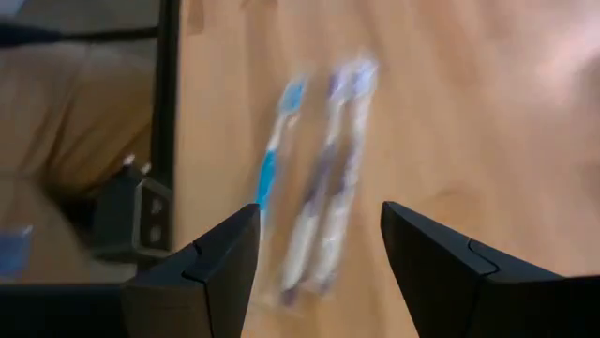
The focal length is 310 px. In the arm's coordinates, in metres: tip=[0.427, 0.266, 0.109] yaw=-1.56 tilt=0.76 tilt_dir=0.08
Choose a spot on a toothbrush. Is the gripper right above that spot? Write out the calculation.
Toothbrush: at (307, 220)
Going straight down, the gripper lands at: (324, 254)
Gap right in the image ≈ -0.012 m
Gap up in the image ≈ 0.024 m
Image right, in the arm's axes = (cos(yaw), sin(yaw)) = (cos(-1.56), sin(-1.56)) = (0.011, -1.000)
Image up, in the arm's axes = (-sin(yaw), cos(yaw)) = (1.000, 0.011)
Move = gap right × image right + gap up × image up = -0.012 × (0.011, -1.000) + 0.024 × (1.000, 0.011) = (0.024, 0.012) m
Target = tip + move = (0.427, 0.266) + (0.024, 0.012) = (0.451, 0.278) m
Length of the move = √(0.024² + 0.012²) = 0.027 m
Lined up (within 0.02 m)? 0.027 ≥ 0.02, so no
